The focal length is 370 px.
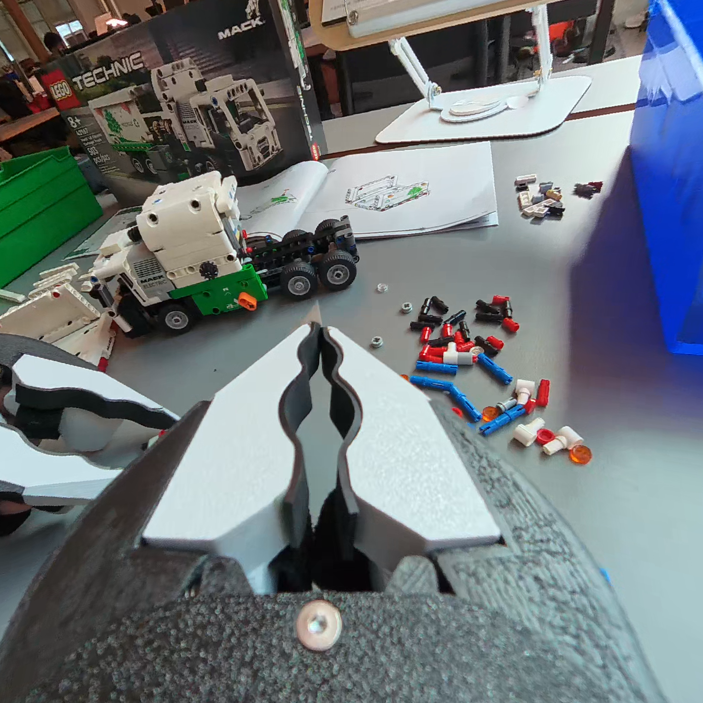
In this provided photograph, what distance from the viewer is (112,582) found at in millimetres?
54

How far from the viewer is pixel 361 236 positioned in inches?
13.97

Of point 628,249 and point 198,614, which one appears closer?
point 198,614

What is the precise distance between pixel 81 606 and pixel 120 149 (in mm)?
662

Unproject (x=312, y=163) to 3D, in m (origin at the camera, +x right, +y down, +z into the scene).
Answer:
(-0.052, -0.235, 0.475)

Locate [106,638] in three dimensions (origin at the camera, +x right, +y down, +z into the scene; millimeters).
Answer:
(-32, 37, 44)

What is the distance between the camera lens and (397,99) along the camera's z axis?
4.403 feet

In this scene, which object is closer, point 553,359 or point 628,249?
point 553,359

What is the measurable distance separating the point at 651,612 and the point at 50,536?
29.0 centimetres

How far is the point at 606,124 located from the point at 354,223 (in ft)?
0.888

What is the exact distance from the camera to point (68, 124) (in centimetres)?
52.4

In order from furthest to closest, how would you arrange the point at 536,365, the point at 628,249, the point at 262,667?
the point at 628,249
the point at 536,365
the point at 262,667

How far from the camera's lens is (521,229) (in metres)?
0.310

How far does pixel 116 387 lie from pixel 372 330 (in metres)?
0.169

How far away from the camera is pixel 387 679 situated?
1.70 inches

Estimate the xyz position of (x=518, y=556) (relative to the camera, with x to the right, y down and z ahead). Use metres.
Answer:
(0.027, 0.034, 0.062)

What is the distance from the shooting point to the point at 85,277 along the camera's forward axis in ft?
1.459

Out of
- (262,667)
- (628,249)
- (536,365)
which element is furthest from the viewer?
(628,249)

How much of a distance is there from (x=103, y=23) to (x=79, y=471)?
245.23 inches

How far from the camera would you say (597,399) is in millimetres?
193

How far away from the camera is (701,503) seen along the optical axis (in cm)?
15.3

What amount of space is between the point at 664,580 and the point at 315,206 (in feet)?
1.301
